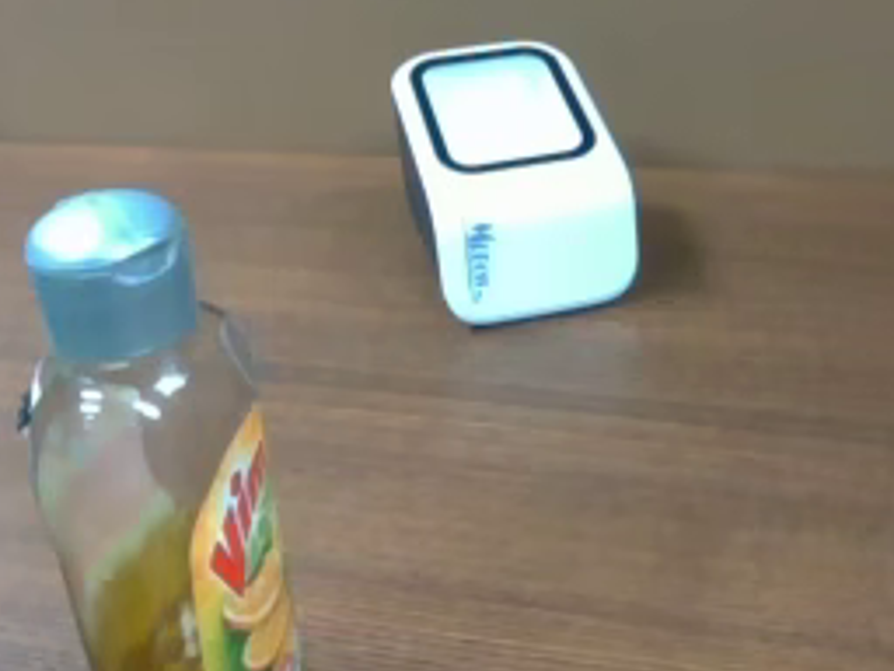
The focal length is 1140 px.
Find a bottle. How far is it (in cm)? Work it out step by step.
Location: (148, 428)
Edge pixels: (55, 538), (271, 493)
Apparent size = sqrt((271 - 55)**2 + (538 - 493)**2) = 221 px
Actual size ~ 4.4 cm
Distance from the camera = focal length * actual size / apparent size = 1140 * 4.4 / 221 = 22.7 cm
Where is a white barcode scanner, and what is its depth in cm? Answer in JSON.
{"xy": [518, 179], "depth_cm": 48.3}
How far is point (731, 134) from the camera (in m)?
0.62
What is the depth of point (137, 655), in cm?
24.4
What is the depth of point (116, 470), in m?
0.23
